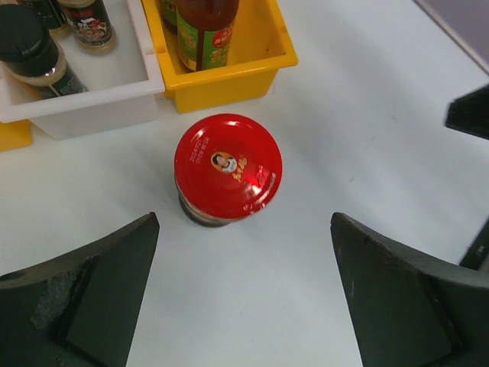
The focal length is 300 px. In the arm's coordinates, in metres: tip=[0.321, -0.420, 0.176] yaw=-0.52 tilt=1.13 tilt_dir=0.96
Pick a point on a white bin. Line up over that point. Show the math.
White bin: pixel (90, 111)
Where the gripper would land: (214, 240)
Offset right in the picture ~ -0.113 m
Offset up in the picture ~ 0.103 m
Picture right, in the arm's axes = (cos(yaw), sin(yaw)) = (cos(-0.52), sin(-0.52)) = (0.868, -0.497)
Picture up, in the arm's axes = (-sin(yaw), cos(yaw)) = (0.497, 0.868)
Move = offset right * picture right + offset up * picture up = -0.113 * (0.868, -0.497) + 0.103 * (0.497, 0.868) = (-0.047, 0.146) m
New position = tip + move = (0.321, -0.420) + (-0.047, 0.146) = (0.274, -0.274) m
Length of the move = sqrt((-0.047)**2 + 0.146**2) = 0.153 m
Already lined up (within 0.02 m)? 0.153 >= 0.02, so no
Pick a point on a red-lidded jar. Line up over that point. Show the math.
Red-lidded jar: pixel (228, 158)
Where the gripper would land: (214, 240)
Offset right in the picture ~ -0.006 m, ignoring height (the point only appears right of the landing spot because of the viewpoint)
Offset up in the picture ~ 0.040 m
Picture right, in the arm's axes = (cos(yaw), sin(yaw)) = (cos(-0.52), sin(-0.52)) = (0.868, -0.497)
Picture up, in the arm's axes = (-sin(yaw), cos(yaw)) = (0.497, 0.868)
Move = offset right * picture right + offset up * picture up = -0.006 * (0.868, -0.497) + 0.040 * (0.497, 0.868) = (0.015, 0.038) m
New position = tip + move = (0.321, -0.420) + (0.015, 0.038) = (0.336, -0.382) m
Length of the move = sqrt(0.015**2 + 0.038**2) = 0.041 m
Already lined up (within 0.02 m)? 0.041 >= 0.02, so no
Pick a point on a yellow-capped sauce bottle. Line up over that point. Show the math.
Yellow-capped sauce bottle: pixel (204, 21)
Where the gripper would land: (214, 240)
Offset right in the picture ~ -0.022 m
Offset up in the picture ~ 0.169 m
Picture right, in the arm's axes = (cos(yaw), sin(yaw)) = (cos(-0.52), sin(-0.52)) = (0.868, -0.497)
Picture up, in the arm's axes = (-sin(yaw), cos(yaw)) = (0.497, 0.868)
Move = offset right * picture right + offset up * picture up = -0.022 * (0.868, -0.497) + 0.169 * (0.497, 0.868) = (0.065, 0.158) m
New position = tip + move = (0.321, -0.420) + (0.065, 0.158) = (0.386, -0.262) m
Length of the move = sqrt(0.065**2 + 0.158**2) = 0.171 m
Already lined up (within 0.02 m)? 0.171 >= 0.02, so no
